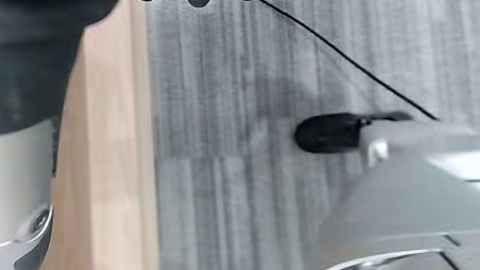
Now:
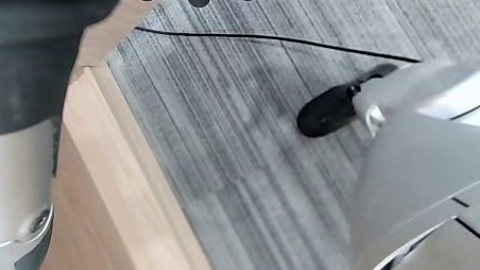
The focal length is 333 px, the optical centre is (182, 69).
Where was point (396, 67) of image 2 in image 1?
[413, 118]
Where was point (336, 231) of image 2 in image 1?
[285, 241]
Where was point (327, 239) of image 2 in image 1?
[273, 245]
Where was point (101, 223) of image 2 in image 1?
[76, 140]
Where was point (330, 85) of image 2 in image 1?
[343, 110]
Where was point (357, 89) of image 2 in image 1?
[367, 123]
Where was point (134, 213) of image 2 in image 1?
[110, 144]
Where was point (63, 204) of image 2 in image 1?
hidden
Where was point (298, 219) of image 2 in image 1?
[256, 216]
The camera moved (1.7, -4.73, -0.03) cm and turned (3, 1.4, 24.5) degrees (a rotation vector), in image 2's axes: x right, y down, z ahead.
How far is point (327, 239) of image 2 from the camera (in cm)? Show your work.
Match in image 1: (273, 245)
Lens distortion: small
Corrected for the turn = (273, 245) rotated by (-3, -1.4, -24.5) degrees = (336, 212)
Parallax in y = 212 - 239 = -27 px
Pixels from centre = 212 - 69 = 143 px
Depth = (focal length · move down - pixels from centre · move ahead) / parallax = (333 · (-4.73) - 143 · (-0.03)) / (-27) = (-1575.09 - (-4.29)) / (-27) = -1570.8 / (-27) = 58.2 cm
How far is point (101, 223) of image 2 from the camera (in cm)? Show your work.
Match in image 1: (76, 140)
Lens distortion: small
Corrected for the turn = (76, 140) rotated by (-3, -1.4, -24.5) degrees = (109, 199)
Parallax in y = 199 - 223 = -24 px
Pixels from centre = 199 - 69 = 130 px
Depth = (focal length · move down - pixels from centre · move ahead) / parallax = (333 · (-4.73) - 130 · (-0.03)) / (-24) = (-1575.09 - (-3.9)) / (-24) = -1571.19 / (-24) = 65.5 cm
